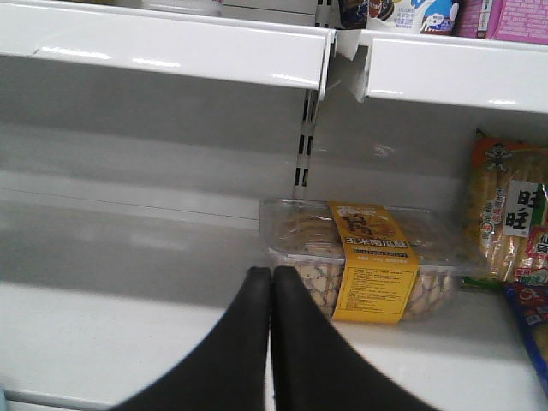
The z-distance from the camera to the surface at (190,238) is 0.622 m.
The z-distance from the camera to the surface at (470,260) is 0.442 m.
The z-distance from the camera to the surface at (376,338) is 0.447 m.
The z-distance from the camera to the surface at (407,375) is 0.402 m.
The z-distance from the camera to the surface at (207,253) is 0.586 m.
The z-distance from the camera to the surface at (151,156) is 0.631 m.
